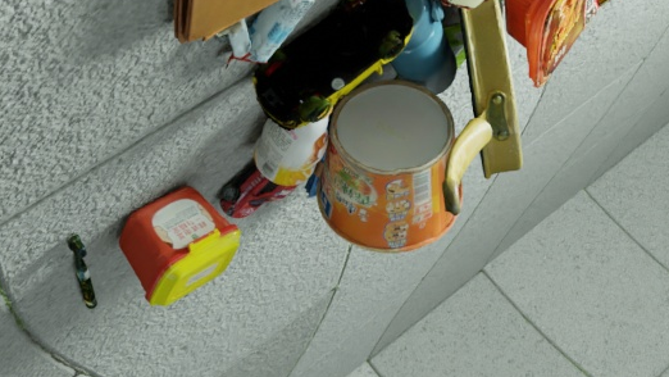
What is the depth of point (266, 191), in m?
1.175
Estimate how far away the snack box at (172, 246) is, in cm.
108.6
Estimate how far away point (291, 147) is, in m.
1.081
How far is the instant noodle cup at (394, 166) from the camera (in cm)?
116.6
